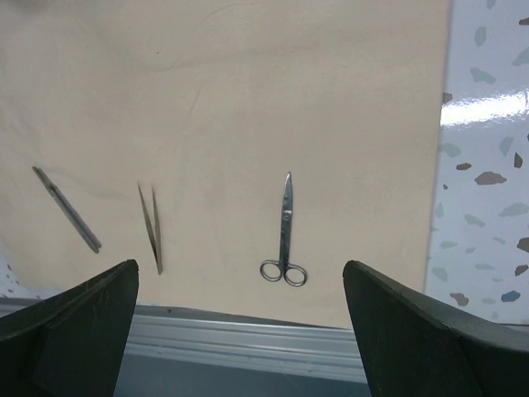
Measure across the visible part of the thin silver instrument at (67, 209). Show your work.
True size ≈ 13.2 cm
Endpoints: (35, 166), (99, 250)
Apparent size = √((99 − 35)² + (250 − 166)²) = 106 px
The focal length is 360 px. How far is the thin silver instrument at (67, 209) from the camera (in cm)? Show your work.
Depth = focal length × true size / apparent size = 360 × 13.2 / 106 = 44.8 cm
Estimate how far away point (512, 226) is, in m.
0.298
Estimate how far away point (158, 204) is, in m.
0.410
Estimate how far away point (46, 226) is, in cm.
50.1
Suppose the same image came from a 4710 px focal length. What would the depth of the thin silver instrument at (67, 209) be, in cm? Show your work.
Depth = focal length × true size / apparent size = 4710 × 13.2 / 106 = 586.5 cm
